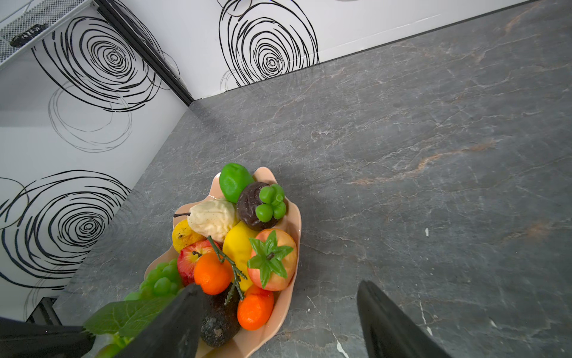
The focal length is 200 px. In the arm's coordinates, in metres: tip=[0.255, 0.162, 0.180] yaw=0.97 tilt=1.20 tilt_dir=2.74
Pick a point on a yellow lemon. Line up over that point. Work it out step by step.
Yellow lemon: pixel (237, 248)
Where the gripper would land: (351, 325)
Gap right in the picture ≈ -0.109 m
Gap up in the picture ≈ 0.074 m
Picture right, in the arm's axes = (cos(yaw), sin(yaw)) = (cos(0.97), sin(0.97)) = (0.565, 0.825)
Picture up, in the arm's axes = (-sin(yaw), cos(yaw)) = (-0.825, 0.565)
Move = gap right × picture right + gap up × picture up = -0.109 × (0.565, 0.825) + 0.074 × (-0.825, 0.565) = (-0.123, -0.048) m
New position = tip + move = (0.255, 0.162) + (-0.123, -0.048) = (0.132, 0.114) m
Length of the move = √((-0.123)² + (-0.048)²) = 0.132 m
Lined up to begin with (within 0.02 m)? 0.132 ≥ 0.02, so no
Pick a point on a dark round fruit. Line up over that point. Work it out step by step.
Dark round fruit: pixel (249, 199)
Where the gripper would land: (351, 325)
Gap right in the picture ≈ -0.077 m
Gap up in the picture ≈ 0.117 m
Picture right, in the arm's axes = (cos(yaw), sin(yaw)) = (cos(0.97), sin(0.97)) = (0.565, 0.825)
Picture up, in the arm's axes = (-sin(yaw), cos(yaw)) = (-0.825, 0.565)
Move = gap right × picture right + gap up × picture up = -0.077 × (0.565, 0.825) + 0.117 × (-0.825, 0.565) = (-0.140, 0.003) m
New position = tip + move = (0.255, 0.162) + (-0.140, 0.003) = (0.115, 0.165) m
Length of the move = √((-0.140)² + 0.003²) = 0.140 m
Lined up to begin with (within 0.02 m)? 0.140 ≥ 0.02, so no
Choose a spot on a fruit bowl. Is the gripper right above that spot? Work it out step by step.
Fruit bowl: pixel (247, 341)
Where the gripper would land: (351, 325)
Gap right in the picture ≈ -0.102 m
Gap up in the picture ≈ -0.012 m
Picture right, in the arm's axes = (cos(yaw), sin(yaw)) = (cos(0.97), sin(0.97)) = (0.565, 0.825)
Picture up, in the arm's axes = (-sin(yaw), cos(yaw)) = (-0.825, 0.565)
Move = gap right × picture right + gap up × picture up = -0.102 × (0.565, 0.825) + (-0.012) × (-0.825, 0.565) = (-0.048, -0.091) m
New position = tip + move = (0.255, 0.162) + (-0.048, -0.091) = (0.207, 0.071) m
Length of the move = √((-0.048)² + (-0.091)²) = 0.103 m
Lined up (within 0.02 m)? 0.103 ≥ 0.02, so no
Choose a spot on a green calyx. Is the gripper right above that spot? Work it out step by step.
Green calyx: pixel (267, 261)
Where the gripper would land: (351, 325)
Gap right in the picture ≈ -0.050 m
Gap up in the picture ≈ 0.042 m
Picture right, in the arm's axes = (cos(yaw), sin(yaw)) = (cos(0.97), sin(0.97)) = (0.565, 0.825)
Picture up, in the arm's axes = (-sin(yaw), cos(yaw)) = (-0.825, 0.565)
Move = gap right × picture right + gap up × picture up = -0.050 × (0.565, 0.825) + 0.042 × (-0.825, 0.565) = (-0.063, -0.018) m
New position = tip + move = (0.255, 0.162) + (-0.063, -0.018) = (0.192, 0.144) m
Length of the move = √((-0.063)² + (-0.018)²) = 0.066 m
Lined up (within 0.02 m)? 0.066 ≥ 0.02, so no
